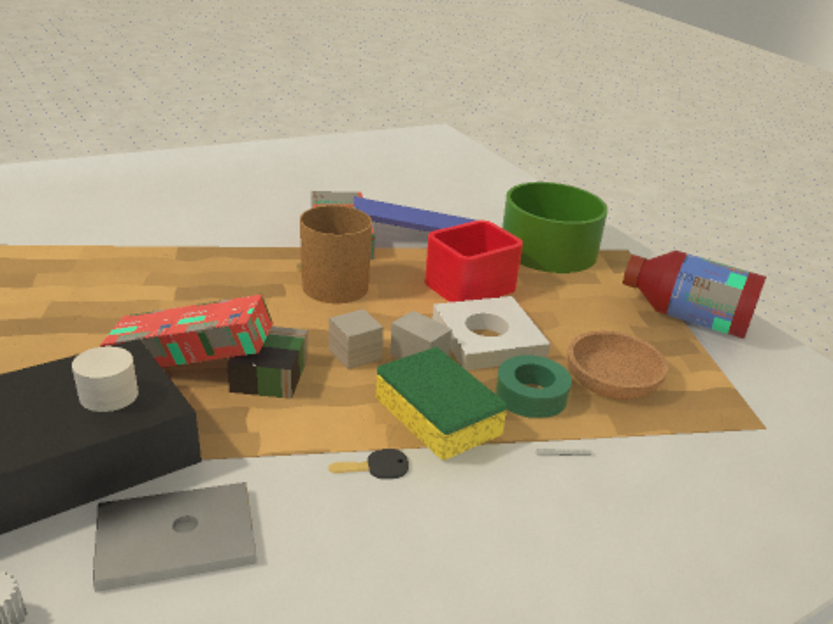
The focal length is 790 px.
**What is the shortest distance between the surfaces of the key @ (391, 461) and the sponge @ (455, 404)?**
1.7 centimetres

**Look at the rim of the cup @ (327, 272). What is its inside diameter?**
5.8 centimetres

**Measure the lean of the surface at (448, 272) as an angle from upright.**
0 deg

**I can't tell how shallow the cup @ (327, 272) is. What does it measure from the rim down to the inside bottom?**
5.8 centimetres

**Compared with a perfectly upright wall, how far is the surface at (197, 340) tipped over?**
0 deg

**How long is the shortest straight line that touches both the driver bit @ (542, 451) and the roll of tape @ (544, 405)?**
3.7 centimetres

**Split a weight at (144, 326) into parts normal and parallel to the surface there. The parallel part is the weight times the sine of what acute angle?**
17 deg

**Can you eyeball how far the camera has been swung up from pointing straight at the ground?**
59 deg

